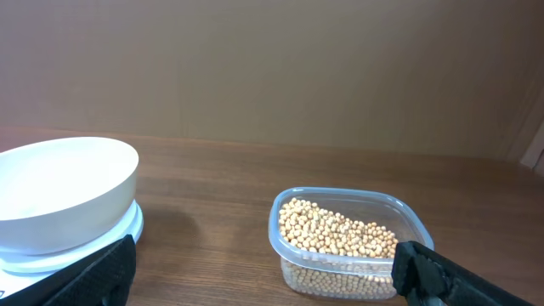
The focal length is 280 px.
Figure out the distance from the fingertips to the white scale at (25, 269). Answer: 29.3 cm
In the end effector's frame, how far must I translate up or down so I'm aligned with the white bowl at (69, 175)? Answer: 10.6 cm down
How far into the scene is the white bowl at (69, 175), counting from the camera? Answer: 36.1 cm
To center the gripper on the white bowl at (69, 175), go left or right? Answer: left
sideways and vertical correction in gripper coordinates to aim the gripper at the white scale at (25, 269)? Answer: 23.1 cm to the left; 13.7 cm down
